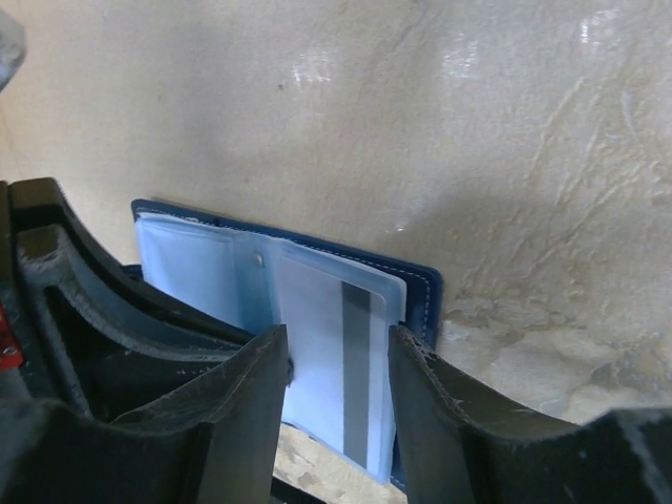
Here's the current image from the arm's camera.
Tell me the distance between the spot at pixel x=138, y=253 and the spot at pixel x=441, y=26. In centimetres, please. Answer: 19.7cm
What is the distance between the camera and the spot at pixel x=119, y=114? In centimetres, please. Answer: 21.8cm
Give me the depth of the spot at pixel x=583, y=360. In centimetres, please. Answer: 13.5cm
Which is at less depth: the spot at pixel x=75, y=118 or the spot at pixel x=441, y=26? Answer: the spot at pixel x=441, y=26
